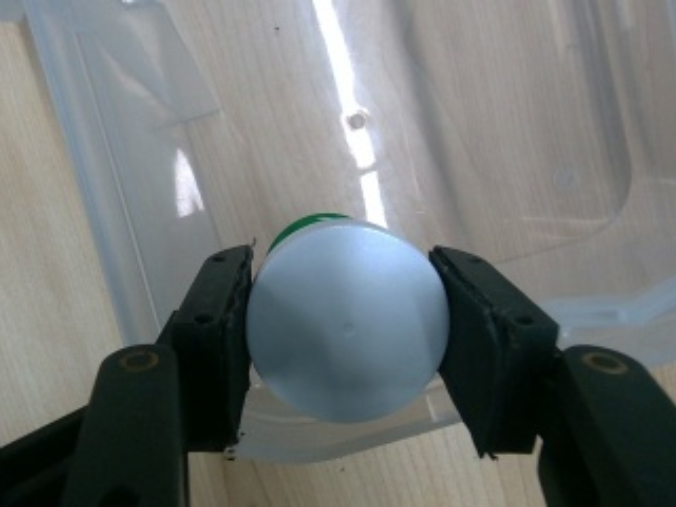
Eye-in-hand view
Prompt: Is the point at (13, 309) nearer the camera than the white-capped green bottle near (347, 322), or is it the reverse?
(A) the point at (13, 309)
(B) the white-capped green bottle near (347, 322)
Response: (B)

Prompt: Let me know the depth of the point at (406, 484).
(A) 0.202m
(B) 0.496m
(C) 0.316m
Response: (A)

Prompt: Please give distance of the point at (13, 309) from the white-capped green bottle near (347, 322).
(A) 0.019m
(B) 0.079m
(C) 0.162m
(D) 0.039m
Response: (C)

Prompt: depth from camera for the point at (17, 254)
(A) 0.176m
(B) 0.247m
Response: (A)

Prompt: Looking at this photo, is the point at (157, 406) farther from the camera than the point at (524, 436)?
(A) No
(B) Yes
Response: (A)

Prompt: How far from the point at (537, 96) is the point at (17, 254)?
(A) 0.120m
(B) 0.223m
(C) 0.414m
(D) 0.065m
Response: (B)

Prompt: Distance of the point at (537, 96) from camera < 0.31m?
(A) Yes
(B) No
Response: (A)

